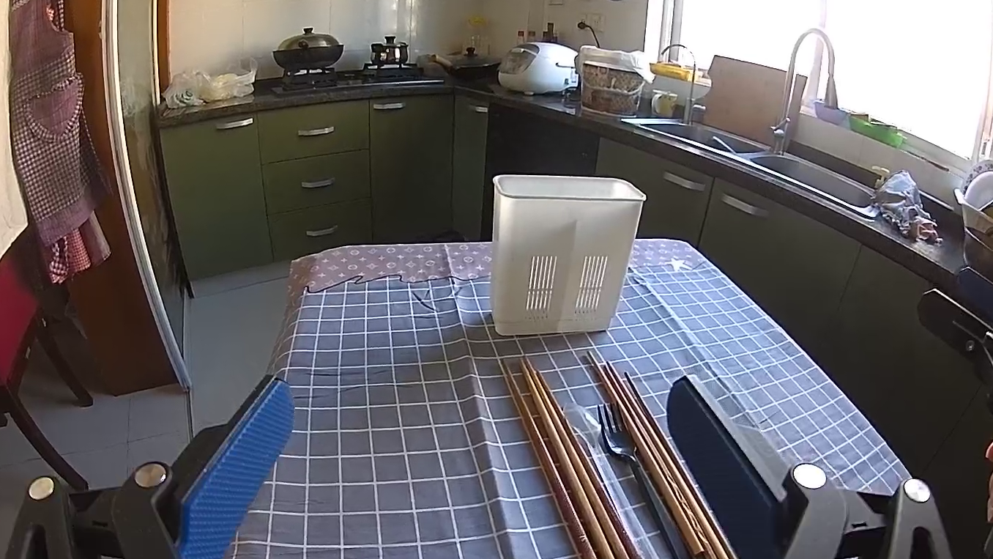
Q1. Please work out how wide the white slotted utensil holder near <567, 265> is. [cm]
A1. 14.2cm

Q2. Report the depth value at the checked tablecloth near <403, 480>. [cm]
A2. 30.6cm

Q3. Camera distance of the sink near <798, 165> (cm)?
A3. 109.7cm

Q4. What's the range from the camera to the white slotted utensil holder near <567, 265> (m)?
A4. 0.439m

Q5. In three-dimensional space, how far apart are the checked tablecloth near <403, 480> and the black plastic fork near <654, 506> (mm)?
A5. 192mm

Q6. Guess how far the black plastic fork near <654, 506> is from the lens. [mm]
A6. 284mm

